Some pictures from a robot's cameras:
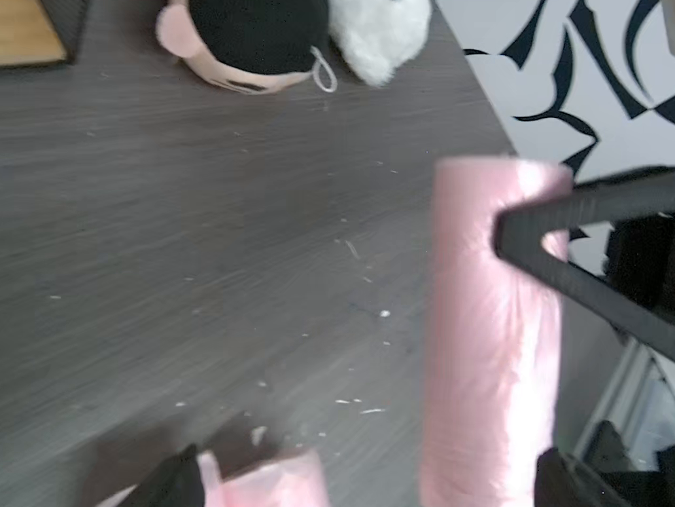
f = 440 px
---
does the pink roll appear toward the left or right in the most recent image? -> right
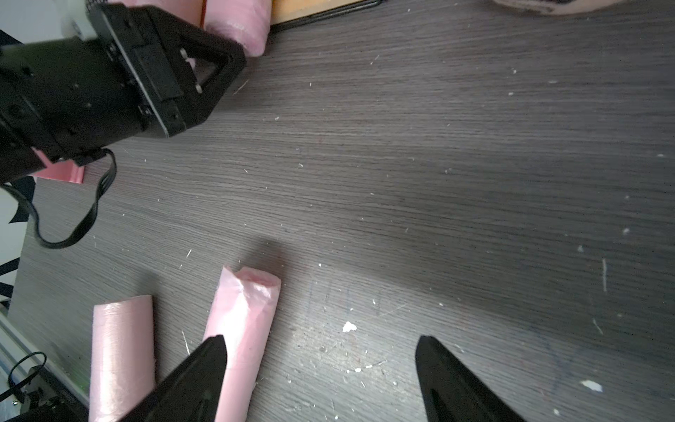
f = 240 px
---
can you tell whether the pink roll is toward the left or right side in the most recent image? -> left
